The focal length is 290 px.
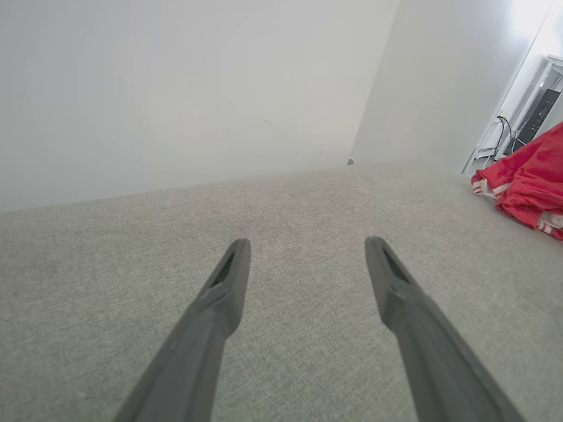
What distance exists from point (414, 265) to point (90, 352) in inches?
8.66

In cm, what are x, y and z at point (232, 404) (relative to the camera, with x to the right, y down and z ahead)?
(-2.2, 8.8, 13.5)

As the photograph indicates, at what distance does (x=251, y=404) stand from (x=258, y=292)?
0.06 meters

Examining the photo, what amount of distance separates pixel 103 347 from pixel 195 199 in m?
0.15

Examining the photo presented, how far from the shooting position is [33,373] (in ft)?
0.45

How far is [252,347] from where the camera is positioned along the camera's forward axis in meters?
0.16

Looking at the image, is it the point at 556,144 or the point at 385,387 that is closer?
the point at 385,387

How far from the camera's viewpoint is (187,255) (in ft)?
0.69

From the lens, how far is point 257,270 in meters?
0.20

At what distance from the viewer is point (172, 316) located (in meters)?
0.17

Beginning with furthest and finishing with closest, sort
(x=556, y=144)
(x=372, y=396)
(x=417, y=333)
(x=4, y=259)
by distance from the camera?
(x=556, y=144), (x=4, y=259), (x=372, y=396), (x=417, y=333)

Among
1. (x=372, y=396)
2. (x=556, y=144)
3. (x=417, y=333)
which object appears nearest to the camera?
(x=417, y=333)

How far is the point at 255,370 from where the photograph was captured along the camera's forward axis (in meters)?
0.15

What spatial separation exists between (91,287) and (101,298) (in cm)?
1.2

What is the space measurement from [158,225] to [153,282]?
61mm

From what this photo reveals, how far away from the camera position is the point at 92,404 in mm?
130

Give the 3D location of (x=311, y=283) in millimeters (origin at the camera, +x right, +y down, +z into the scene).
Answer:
(21, 50, 198)

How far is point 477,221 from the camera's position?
30.7 centimetres

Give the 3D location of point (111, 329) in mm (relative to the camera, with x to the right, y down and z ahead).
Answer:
(-89, 62, 160)

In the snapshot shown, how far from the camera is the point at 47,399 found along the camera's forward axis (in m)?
0.13

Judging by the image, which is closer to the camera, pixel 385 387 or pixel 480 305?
pixel 385 387

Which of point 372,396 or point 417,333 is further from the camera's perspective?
point 372,396

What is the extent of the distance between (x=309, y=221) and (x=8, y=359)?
0.20 metres
